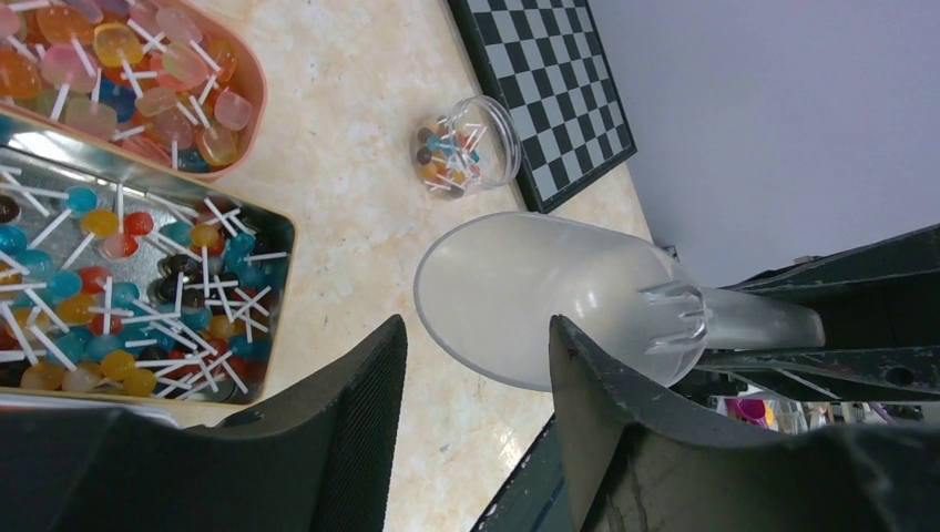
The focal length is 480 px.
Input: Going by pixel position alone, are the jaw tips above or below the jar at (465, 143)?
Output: below
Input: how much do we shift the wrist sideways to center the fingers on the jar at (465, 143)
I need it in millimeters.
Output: 13 millimeters left
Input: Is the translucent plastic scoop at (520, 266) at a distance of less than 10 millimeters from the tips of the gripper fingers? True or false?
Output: false
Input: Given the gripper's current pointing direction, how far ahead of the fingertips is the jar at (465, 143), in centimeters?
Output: 29.4 centimeters
